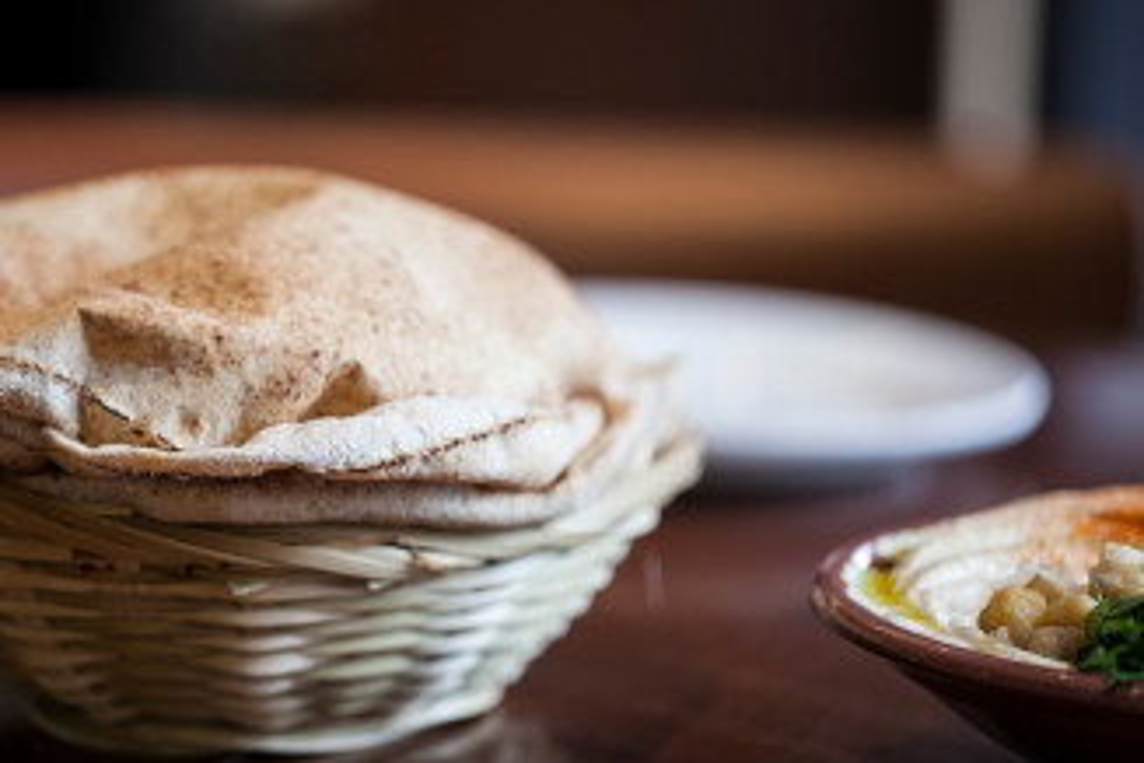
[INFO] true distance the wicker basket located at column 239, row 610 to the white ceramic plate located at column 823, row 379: 46.5cm
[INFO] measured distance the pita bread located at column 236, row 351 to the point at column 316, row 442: 3.1cm
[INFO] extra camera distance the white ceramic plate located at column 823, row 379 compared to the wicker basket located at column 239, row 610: 42.5cm
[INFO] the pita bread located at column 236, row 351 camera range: 57.9cm
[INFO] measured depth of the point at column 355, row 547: 57.6cm
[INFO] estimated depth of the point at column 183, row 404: 57.6cm
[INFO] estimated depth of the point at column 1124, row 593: 54.2cm
